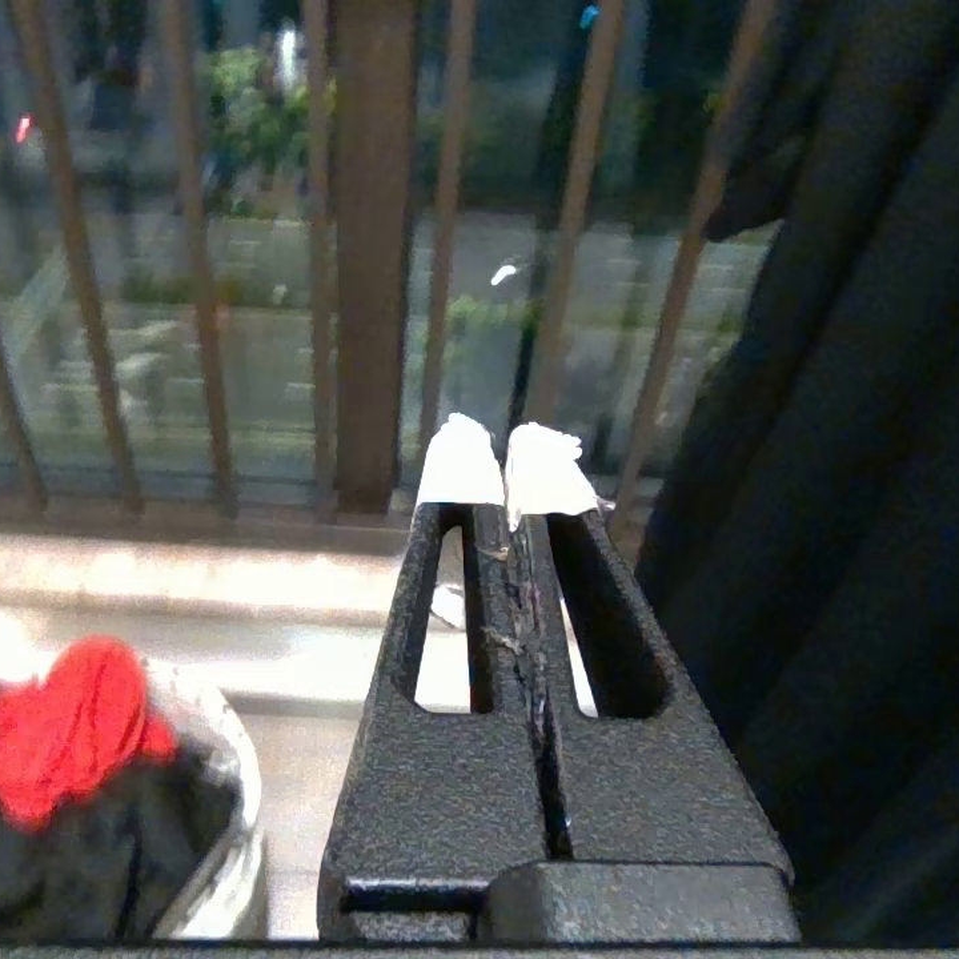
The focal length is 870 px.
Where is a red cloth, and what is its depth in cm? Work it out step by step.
Position in the image: (52, 734)
Edge pixels: (28, 684), (80, 797)
Size in pixels = sqrt((80 - 28)^2 + (797 - 684)^2) = 124 px
Actual size: about 12.4 cm
Depth = focal length * actual size / size in pixels = 870 * 12.4 / 124 = 87.0 cm
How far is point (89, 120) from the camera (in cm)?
85.3
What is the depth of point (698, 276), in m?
0.919
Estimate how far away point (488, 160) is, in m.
0.848
